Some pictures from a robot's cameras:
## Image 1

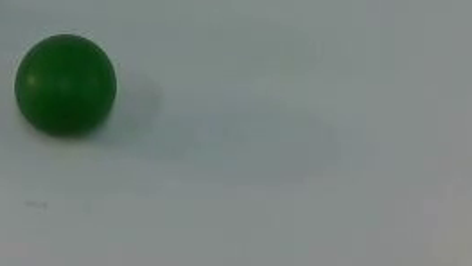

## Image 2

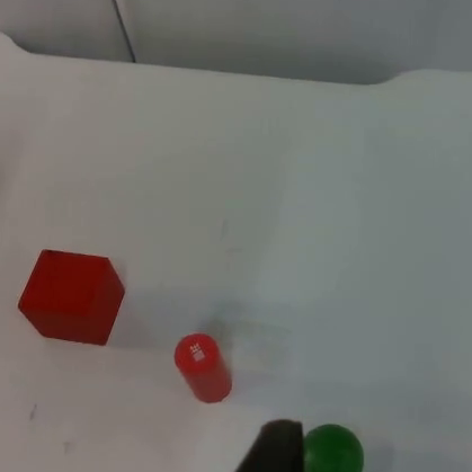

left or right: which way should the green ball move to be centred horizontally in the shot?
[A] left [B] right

[A]

